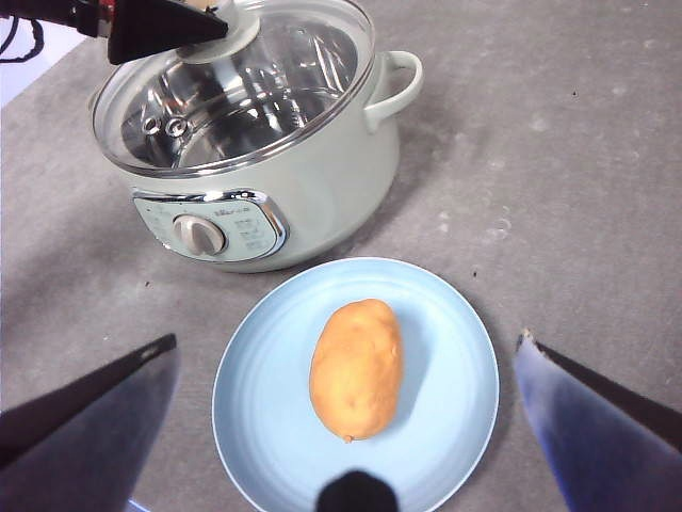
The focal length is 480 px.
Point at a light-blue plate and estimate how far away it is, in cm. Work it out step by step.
Pixel: (280, 456)
Edges: (214, 385), (498, 385)
Span in the image = 498 - 214 = 284 px
True span ≈ 20.0 cm
Distance = focal length * true span / span in the image = 480 * 20.0 / 284 = 33.8 cm
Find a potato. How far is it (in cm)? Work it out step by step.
Pixel: (356, 368)
Edges: (355, 302), (355, 438)
Span in the image = 438 - 302 = 136 px
True span ≈ 8.8 cm
Distance = focal length * true span / span in the image = 480 * 8.8 / 136 = 31.1 cm
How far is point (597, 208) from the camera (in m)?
0.40
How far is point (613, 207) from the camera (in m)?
0.40
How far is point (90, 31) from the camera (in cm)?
36.5
